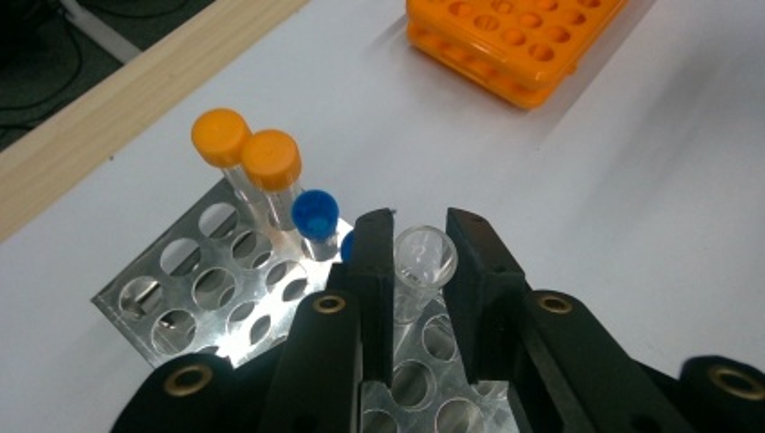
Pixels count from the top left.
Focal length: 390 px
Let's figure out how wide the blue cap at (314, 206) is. It's about 1.5 cm across.
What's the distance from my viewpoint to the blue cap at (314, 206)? 13.5 cm or so.
